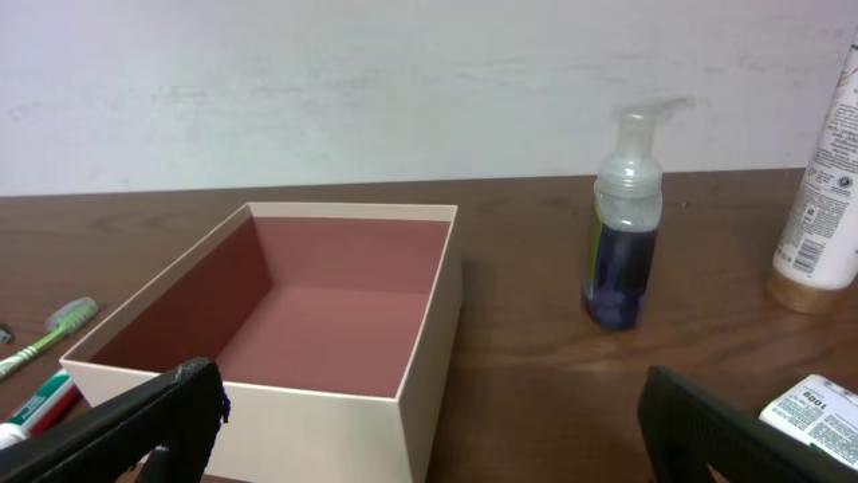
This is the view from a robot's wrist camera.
For alignment with the toothbrush, would you move the gripper left or right?
=> Left.
tcp to the toothbrush along the approach axis, how far
In inches, please.
=> It's 9.8 inches.
